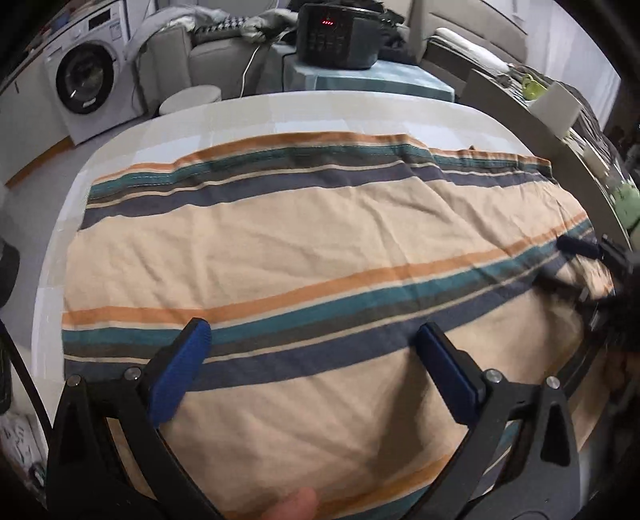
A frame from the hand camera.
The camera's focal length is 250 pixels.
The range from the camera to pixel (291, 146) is 0.159 metres.
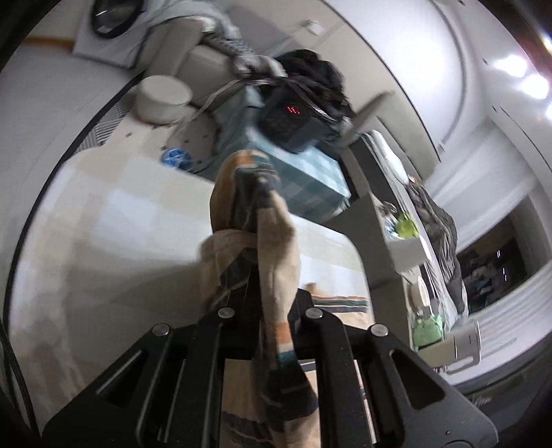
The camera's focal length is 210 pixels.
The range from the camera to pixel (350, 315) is 0.433 metres.
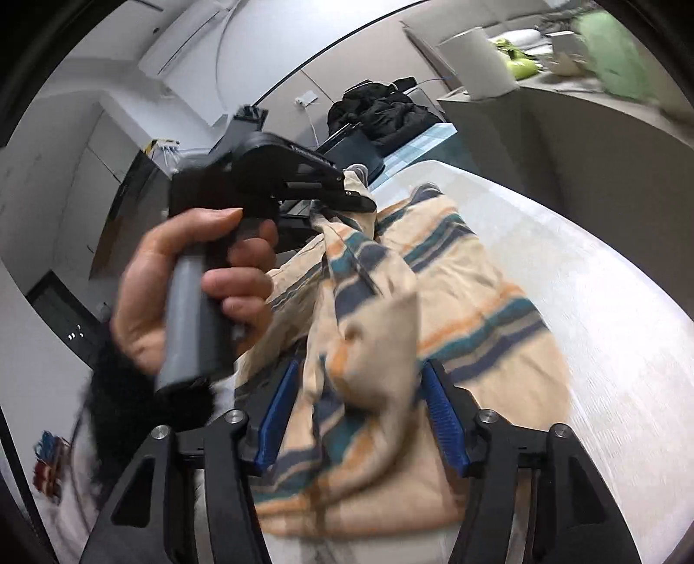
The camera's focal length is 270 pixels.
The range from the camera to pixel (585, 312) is 0.121 metres.
